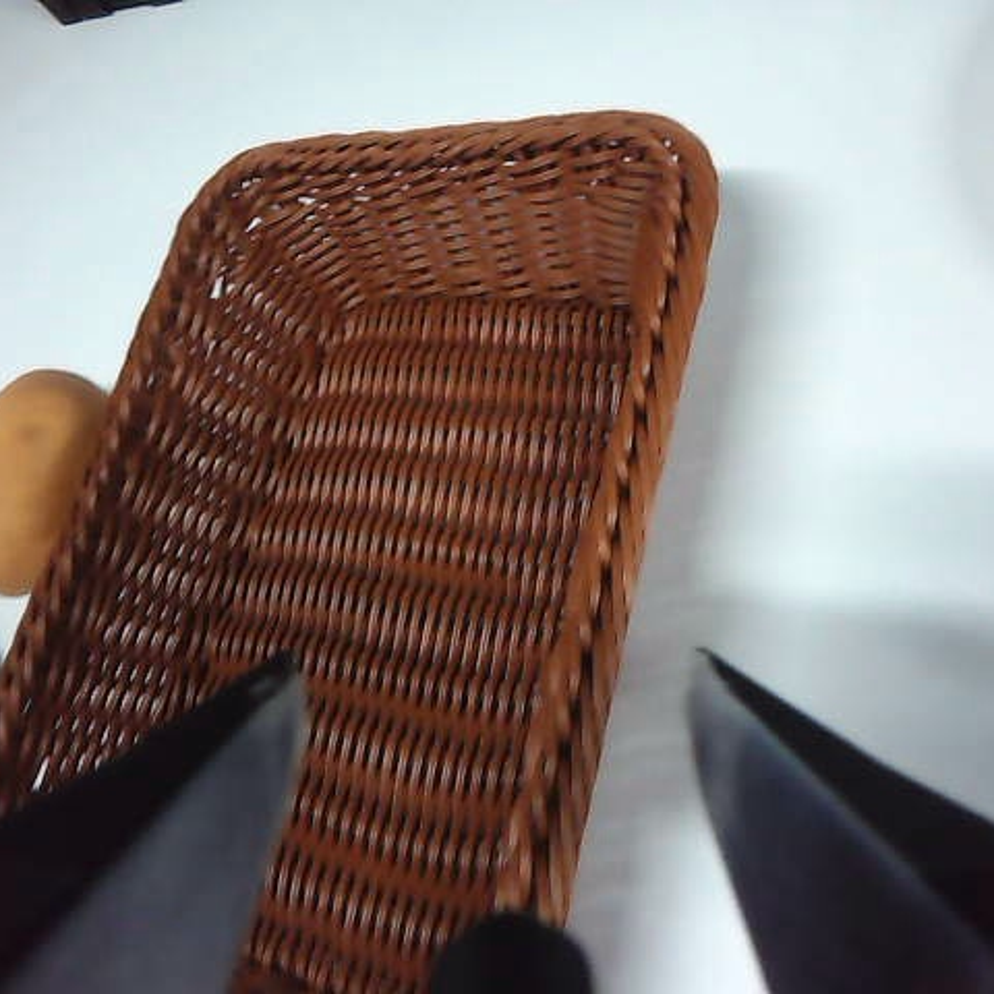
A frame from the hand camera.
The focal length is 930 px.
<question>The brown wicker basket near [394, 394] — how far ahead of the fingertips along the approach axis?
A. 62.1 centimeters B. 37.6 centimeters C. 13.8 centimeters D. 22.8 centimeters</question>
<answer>D.</answer>
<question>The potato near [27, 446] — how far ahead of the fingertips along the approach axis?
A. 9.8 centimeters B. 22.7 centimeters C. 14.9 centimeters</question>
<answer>B.</answer>
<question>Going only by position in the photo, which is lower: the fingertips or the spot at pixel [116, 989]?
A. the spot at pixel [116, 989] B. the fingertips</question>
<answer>A.</answer>
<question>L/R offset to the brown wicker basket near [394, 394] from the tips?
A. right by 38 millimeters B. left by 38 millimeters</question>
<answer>B.</answer>
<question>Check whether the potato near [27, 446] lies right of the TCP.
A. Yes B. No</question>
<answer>B.</answer>
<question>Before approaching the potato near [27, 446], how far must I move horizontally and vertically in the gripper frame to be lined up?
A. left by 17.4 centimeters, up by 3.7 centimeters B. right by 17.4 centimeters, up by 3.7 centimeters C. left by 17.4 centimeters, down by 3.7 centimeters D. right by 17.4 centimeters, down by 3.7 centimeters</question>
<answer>C.</answer>
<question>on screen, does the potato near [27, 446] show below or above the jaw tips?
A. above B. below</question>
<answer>A.</answer>
